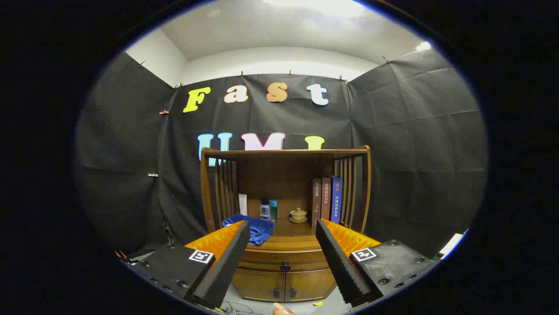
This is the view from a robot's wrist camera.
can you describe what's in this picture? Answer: a wide fisheye view past two gripper fingers shows a wooden cabinet holding books, small containers, a lidded pot and a blue cloth, with black sheeting and colorful letters behind it.
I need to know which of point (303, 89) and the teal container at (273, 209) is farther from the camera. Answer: Point (303, 89)
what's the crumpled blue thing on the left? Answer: a piece of blue fabric
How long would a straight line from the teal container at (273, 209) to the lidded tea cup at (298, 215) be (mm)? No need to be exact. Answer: Approximately 127mm
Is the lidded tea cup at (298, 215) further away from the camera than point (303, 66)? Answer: No
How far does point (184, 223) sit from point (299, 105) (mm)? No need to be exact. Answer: Approximately 1665mm
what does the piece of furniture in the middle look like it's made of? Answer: it looks like it's made of brown wood.
